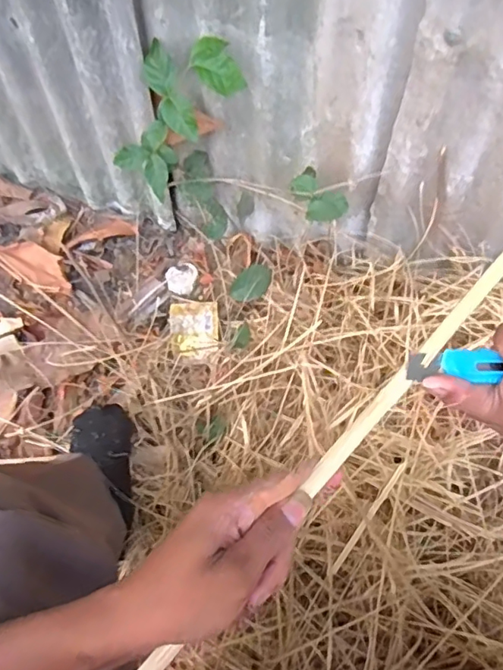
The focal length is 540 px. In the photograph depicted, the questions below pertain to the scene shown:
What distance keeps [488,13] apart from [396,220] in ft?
0.968

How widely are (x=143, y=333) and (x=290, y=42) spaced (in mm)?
477

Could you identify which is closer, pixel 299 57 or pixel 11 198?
pixel 299 57

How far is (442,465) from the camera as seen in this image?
676 millimetres

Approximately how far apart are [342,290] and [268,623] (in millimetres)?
513

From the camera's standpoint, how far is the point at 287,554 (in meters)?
0.296

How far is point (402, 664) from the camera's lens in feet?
1.896

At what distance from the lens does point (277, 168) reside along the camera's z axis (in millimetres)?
900

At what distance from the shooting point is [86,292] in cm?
97.8

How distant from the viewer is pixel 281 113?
830mm

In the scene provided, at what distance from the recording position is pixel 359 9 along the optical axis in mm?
692

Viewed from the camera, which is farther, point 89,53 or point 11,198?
point 11,198

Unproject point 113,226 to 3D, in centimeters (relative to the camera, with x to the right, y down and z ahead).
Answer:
(-25.1, -19.1, 104.5)

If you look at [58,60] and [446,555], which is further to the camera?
[58,60]

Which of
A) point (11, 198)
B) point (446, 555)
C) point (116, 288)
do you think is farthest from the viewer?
point (11, 198)

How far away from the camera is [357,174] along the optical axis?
2.785ft

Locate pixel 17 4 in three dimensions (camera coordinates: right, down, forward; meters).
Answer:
(-0.311, -0.435, 0.805)

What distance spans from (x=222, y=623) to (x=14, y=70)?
2.980 ft

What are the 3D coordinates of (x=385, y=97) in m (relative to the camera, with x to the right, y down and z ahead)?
(0.178, -0.305, 0.747)

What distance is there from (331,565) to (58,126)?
2.689 feet

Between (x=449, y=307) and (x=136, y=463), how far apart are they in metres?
0.511

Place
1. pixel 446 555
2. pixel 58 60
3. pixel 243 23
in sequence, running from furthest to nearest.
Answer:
pixel 58 60, pixel 243 23, pixel 446 555

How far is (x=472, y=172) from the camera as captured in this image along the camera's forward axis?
2.468 ft
